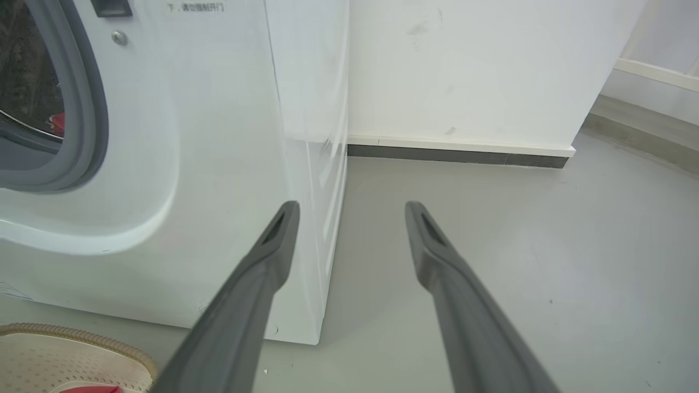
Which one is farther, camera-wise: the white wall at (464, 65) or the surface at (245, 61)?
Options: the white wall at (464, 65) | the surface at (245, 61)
the white wall at (464, 65)
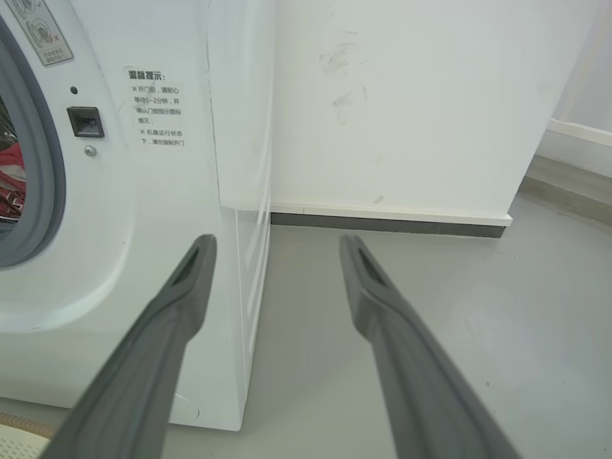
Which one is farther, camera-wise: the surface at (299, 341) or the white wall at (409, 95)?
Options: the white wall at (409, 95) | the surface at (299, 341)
the white wall at (409, 95)
